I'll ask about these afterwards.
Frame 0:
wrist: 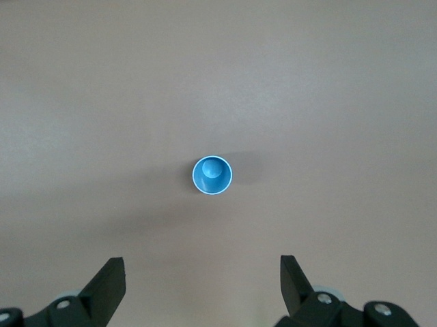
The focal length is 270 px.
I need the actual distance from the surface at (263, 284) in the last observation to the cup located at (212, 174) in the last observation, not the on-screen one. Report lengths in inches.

12.2 inches

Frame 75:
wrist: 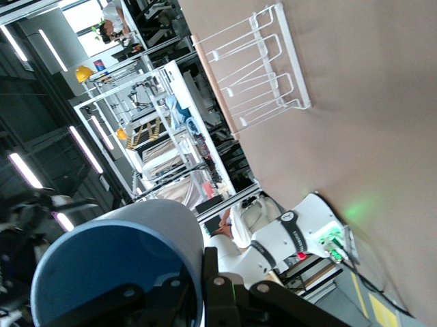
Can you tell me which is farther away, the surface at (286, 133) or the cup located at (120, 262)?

The surface at (286, 133)

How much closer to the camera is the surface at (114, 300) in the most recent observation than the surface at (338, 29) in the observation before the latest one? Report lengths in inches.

18.6 inches

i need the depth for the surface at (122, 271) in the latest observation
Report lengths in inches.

7.5 inches

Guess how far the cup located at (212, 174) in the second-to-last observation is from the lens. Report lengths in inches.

24.6 inches

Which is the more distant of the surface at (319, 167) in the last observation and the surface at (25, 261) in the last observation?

The surface at (319, 167) in the last observation

